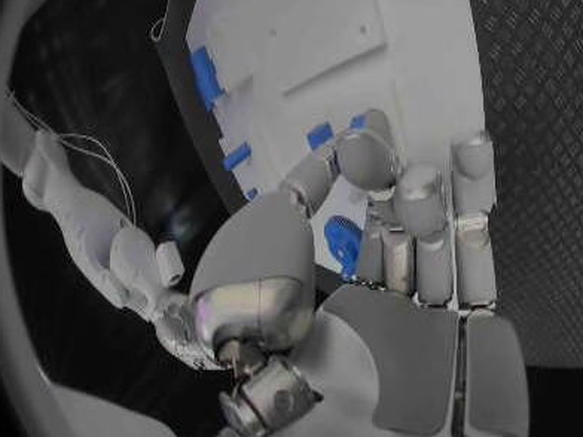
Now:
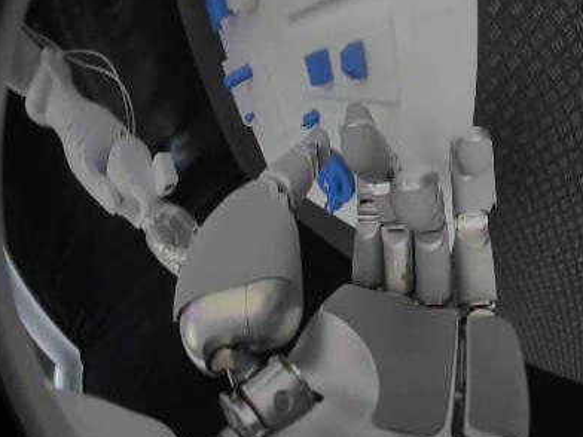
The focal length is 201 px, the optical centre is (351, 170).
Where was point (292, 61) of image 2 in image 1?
[291, 137]
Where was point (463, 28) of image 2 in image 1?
[465, 81]
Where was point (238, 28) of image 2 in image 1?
[233, 107]
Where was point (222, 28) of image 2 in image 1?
[216, 108]
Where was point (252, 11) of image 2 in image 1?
[245, 89]
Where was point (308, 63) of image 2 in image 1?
[310, 138]
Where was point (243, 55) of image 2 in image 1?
[240, 134]
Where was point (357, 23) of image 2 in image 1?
[357, 94]
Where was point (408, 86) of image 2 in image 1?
[416, 148]
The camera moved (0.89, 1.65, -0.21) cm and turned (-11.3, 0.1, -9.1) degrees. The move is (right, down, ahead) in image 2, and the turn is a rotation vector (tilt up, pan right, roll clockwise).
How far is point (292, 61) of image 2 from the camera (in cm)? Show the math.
Same point in image 1: (291, 137)
Lens distortion: too large to triangulate
Depth by eye ≈ 19.5 cm
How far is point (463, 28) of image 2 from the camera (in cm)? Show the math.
Same point in image 1: (465, 81)
Lens distortion: too large to triangulate
Depth by eye ≈ 9.7 cm
